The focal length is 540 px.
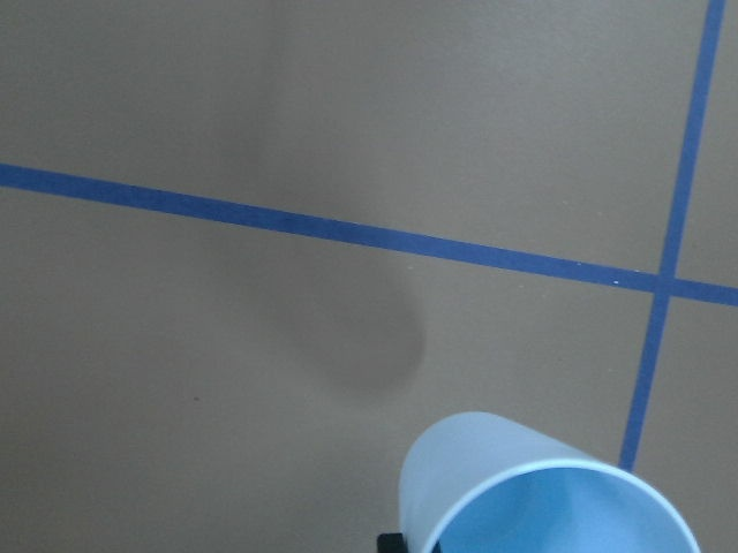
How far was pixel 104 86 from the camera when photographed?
0.241m

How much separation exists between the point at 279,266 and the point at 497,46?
153 mm

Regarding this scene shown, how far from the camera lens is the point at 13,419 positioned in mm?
249

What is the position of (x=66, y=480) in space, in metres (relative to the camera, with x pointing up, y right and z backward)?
(-0.097, -0.145, -0.255)

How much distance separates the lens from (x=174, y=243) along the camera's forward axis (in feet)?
0.827

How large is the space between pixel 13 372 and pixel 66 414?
0.030m

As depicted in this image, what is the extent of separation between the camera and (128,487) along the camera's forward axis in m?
0.259

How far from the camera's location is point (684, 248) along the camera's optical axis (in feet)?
0.950

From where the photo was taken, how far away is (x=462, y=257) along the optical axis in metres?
0.272

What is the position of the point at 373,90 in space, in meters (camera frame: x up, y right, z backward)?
(0.091, 0.002, -0.258)

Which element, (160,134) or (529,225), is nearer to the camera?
(160,134)

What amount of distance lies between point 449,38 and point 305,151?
90mm

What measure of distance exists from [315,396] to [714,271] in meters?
0.227

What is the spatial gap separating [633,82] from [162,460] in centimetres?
30.5

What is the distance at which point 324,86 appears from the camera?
0.837 feet

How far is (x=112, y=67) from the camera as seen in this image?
0.791ft

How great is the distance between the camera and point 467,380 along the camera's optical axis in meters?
0.279

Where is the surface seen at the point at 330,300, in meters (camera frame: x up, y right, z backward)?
(-0.011, -0.019, -0.265)

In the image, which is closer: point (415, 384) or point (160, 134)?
point (160, 134)

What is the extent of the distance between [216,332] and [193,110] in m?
0.105

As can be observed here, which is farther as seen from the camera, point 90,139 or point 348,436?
point 348,436
